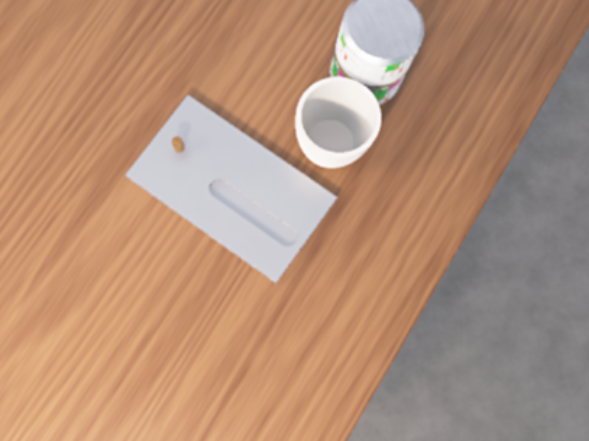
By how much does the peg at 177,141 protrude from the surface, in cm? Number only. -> 1.8
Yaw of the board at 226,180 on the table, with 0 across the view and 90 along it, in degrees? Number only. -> 35
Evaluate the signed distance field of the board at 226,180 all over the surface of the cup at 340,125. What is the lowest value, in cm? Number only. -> 1.6
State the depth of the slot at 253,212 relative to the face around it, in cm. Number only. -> 0.7
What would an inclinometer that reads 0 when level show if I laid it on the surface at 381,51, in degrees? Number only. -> 2
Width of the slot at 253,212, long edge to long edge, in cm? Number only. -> 2.0
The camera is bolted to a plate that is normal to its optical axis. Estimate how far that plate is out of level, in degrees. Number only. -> 13
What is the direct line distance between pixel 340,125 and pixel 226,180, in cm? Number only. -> 13.2
